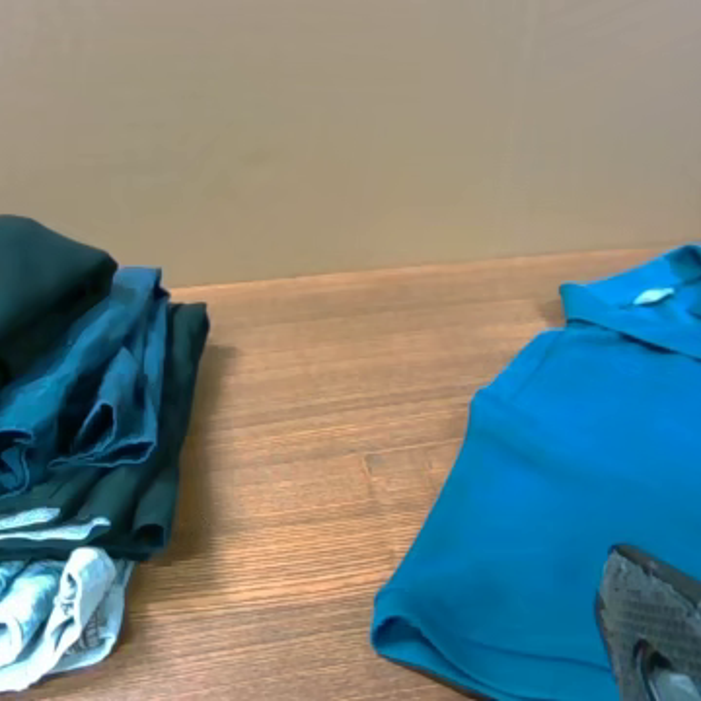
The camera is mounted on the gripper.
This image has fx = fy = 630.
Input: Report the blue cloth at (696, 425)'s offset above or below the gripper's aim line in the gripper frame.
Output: 13.9 centimetres down
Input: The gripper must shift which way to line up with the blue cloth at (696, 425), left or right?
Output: right
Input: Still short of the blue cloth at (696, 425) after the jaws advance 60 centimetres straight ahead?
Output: nope
